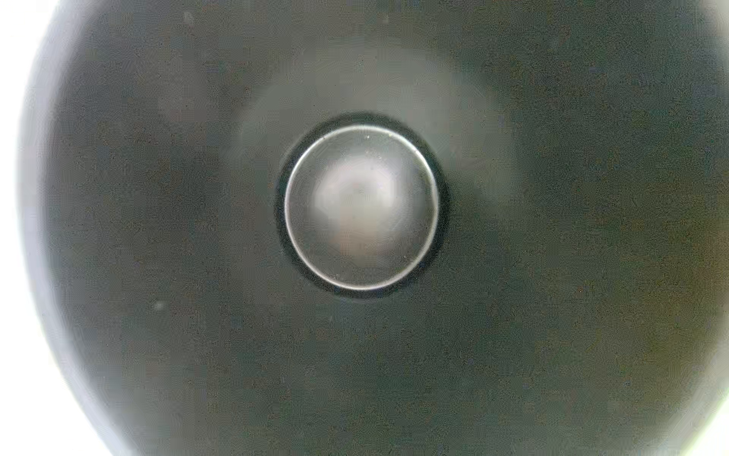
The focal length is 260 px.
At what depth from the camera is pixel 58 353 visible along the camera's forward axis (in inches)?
2.51

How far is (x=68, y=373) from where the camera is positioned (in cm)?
6.4

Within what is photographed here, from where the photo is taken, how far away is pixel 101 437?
0.066 m

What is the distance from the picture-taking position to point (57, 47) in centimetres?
5.9

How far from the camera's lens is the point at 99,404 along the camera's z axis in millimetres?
64
